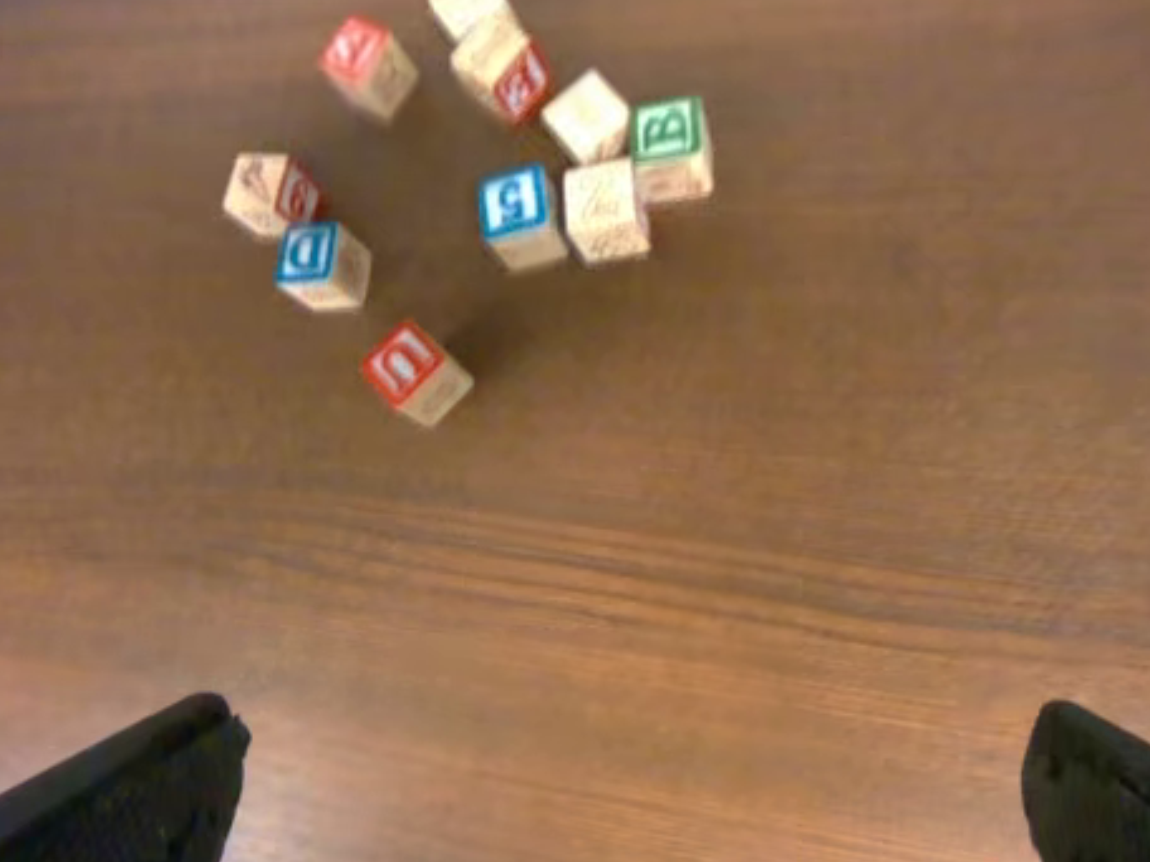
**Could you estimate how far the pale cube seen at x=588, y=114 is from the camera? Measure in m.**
0.359 m

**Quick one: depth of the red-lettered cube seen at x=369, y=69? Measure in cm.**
40.4 cm

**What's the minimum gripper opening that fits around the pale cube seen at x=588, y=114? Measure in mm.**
32 mm

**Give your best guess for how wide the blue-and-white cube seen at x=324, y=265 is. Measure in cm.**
4.1 cm

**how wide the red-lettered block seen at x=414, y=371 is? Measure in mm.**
40 mm

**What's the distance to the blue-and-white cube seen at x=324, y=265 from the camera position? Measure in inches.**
14.7 in

